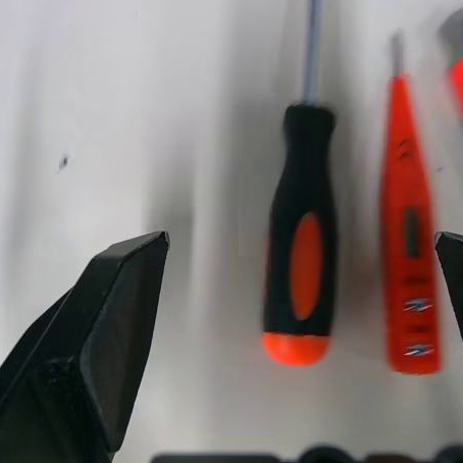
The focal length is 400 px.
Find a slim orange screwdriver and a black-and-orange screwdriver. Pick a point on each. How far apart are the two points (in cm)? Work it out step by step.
Slim orange screwdriver: pixel (406, 205), depth ~ 13.0 cm
Black-and-orange screwdriver: pixel (302, 258), depth ~ 12.3 cm
Offset across the image ~ 3.8 cm
Depth offset = 13.0 - 12.3 = 0.7 cm
Straight-line distance = sqrt(offset across the image**2 + depth offset**2) = sqrt(3.8**2 + 0.7**2) = 3.9 cm
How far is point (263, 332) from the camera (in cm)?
12.2
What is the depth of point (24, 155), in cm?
13.0
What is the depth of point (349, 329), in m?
0.128
